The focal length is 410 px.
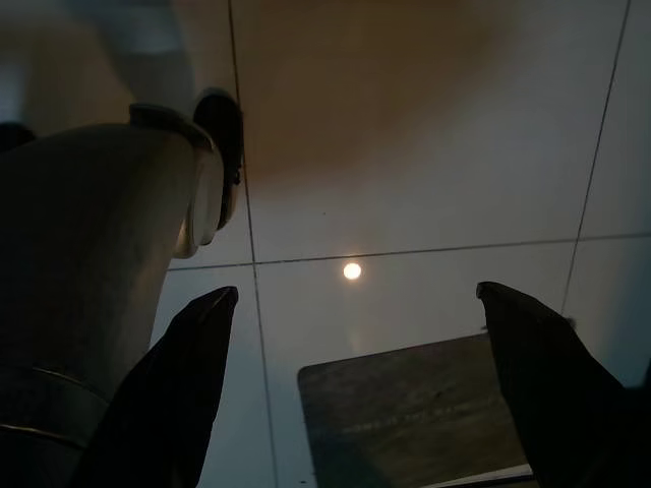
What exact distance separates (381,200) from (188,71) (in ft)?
1.060

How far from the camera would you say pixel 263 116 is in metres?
0.566

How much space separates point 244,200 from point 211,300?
1.711 feet

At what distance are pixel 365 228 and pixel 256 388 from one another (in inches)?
13.40

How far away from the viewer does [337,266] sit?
0.664m

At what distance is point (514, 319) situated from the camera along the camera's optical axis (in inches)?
3.74

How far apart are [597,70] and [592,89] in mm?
27

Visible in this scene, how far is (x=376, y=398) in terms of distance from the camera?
0.756 metres

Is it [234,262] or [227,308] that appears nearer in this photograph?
[227,308]

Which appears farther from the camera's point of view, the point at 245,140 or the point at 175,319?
the point at 245,140

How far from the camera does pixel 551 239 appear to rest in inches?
27.32

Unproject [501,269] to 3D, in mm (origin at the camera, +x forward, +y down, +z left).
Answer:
(703, 56, -300)

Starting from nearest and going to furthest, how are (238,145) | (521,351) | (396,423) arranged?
(521,351)
(238,145)
(396,423)

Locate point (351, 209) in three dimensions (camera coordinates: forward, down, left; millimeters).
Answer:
(632, -42, -39)

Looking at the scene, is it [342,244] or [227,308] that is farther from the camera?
[342,244]

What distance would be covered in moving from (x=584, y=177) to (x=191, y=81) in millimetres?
614

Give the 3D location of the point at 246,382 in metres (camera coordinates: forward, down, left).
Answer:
(0.710, 0.251, 0.137)

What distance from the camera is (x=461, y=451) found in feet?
2.693

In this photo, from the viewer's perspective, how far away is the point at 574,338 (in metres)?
0.082

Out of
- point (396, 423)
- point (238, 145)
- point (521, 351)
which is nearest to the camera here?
point (521, 351)

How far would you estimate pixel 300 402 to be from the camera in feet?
2.419

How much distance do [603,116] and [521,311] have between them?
69.2 centimetres

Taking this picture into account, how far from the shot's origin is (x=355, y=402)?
2.469 feet
